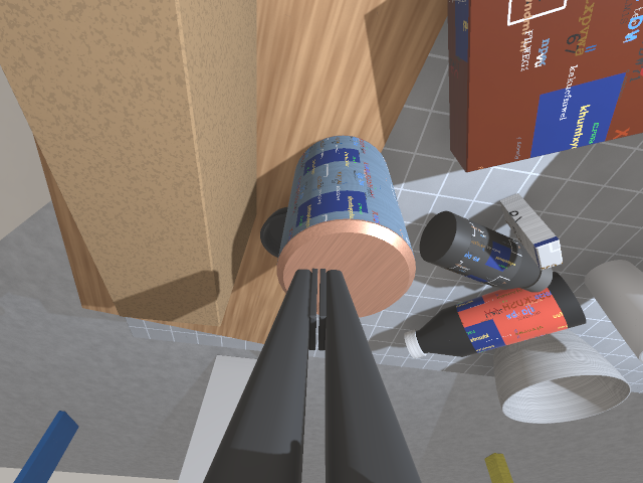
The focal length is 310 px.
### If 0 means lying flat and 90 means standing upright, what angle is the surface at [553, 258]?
0°

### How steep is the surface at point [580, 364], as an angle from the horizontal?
83°

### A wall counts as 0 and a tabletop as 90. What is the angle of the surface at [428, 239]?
0°

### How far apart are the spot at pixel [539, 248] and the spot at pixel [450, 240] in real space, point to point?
5.6 cm

